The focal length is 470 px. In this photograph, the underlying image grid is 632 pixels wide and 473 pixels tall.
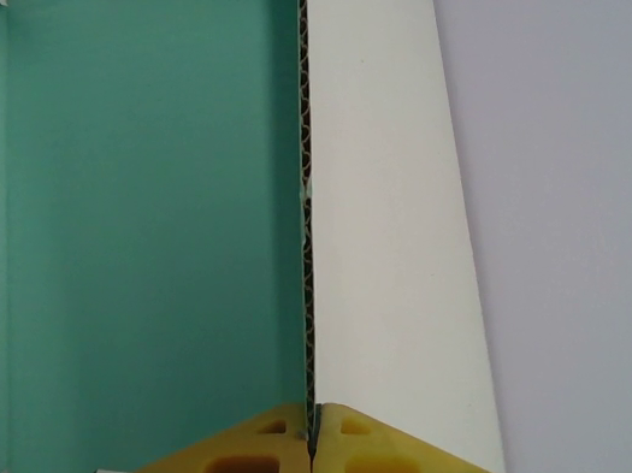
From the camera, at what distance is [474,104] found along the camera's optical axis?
0.512 meters

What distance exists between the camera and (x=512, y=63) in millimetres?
487

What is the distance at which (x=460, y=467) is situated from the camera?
0.066m

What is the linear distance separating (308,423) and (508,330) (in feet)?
1.545

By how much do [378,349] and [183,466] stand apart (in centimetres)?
29.4

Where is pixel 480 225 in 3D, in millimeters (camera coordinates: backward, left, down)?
(-513, -179, -11)

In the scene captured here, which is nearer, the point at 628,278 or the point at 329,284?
the point at 329,284

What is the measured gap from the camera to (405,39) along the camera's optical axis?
462 millimetres

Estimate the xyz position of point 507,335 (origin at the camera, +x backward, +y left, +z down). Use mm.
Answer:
(-499, -205, 106)

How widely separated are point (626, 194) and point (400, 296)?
23.4 centimetres

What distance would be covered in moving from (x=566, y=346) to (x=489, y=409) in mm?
105

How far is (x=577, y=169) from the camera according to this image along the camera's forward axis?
45.1 cm

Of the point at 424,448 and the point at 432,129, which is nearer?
the point at 424,448

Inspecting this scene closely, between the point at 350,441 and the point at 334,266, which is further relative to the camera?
the point at 334,266

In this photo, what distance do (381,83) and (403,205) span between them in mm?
106

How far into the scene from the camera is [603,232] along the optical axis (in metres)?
0.439

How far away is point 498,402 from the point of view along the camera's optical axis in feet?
1.663

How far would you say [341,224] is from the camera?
0.334 metres

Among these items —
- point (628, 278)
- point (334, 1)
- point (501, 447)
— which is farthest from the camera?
point (501, 447)

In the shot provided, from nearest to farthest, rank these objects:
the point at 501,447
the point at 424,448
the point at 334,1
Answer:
the point at 424,448, the point at 334,1, the point at 501,447

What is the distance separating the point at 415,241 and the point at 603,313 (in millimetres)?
197

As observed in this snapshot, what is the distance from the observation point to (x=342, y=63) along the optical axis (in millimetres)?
366

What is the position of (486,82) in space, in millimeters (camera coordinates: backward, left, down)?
(-504, -181, -163)
